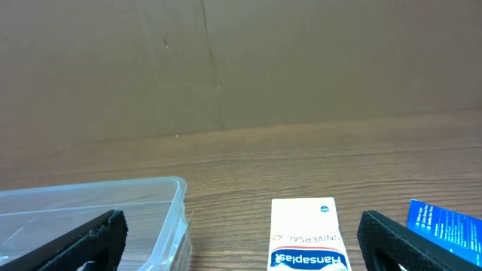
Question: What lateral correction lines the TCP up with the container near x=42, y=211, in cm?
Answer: Left by 25.5 cm.

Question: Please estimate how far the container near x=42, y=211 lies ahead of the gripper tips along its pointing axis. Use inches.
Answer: About 6.7 in.

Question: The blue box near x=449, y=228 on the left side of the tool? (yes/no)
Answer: No.

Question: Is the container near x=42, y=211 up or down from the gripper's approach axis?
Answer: Down.

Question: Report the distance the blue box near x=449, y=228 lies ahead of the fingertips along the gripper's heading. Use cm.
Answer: About 12.4 cm.

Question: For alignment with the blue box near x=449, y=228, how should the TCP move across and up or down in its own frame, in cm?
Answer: Right by 22.5 cm / down by 12.8 cm.

